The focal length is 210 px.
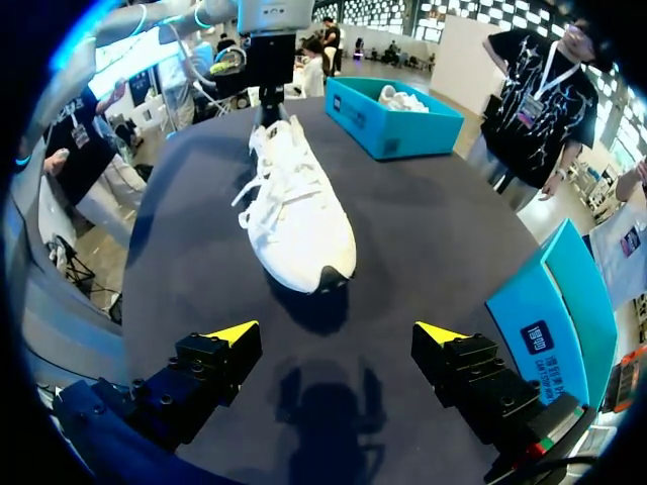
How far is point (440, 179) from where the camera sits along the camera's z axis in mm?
483

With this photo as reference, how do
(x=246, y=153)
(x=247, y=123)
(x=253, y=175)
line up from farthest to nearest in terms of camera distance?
(x=247, y=123), (x=246, y=153), (x=253, y=175)

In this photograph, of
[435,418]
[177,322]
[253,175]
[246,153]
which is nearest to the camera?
[435,418]

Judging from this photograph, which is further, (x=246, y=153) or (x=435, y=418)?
(x=246, y=153)

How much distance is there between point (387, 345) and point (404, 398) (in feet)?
0.274

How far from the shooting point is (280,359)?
24.5 cm

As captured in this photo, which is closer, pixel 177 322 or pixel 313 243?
pixel 313 243

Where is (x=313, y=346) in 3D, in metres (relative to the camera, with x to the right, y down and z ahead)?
(-0.032, 0.129, 0.260)

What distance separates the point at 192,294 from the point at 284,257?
0.224 metres

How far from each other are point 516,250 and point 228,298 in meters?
0.601

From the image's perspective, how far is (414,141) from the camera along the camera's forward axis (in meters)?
0.486

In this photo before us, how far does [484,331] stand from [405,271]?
0.589ft

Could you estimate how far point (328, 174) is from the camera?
45.2 centimetres

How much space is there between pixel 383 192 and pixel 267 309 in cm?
32.1

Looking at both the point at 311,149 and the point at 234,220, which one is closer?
the point at 234,220

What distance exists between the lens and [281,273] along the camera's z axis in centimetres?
18.2

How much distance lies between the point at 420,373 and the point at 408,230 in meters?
0.247

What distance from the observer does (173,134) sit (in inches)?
23.90

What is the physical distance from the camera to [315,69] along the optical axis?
1.474 metres

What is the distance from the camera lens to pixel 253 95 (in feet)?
3.910

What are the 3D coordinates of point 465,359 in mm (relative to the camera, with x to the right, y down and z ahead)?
(50, 44, 65)

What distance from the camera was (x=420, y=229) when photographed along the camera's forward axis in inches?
15.04

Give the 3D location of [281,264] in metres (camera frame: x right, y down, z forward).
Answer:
(-0.049, 0.014, 0.179)
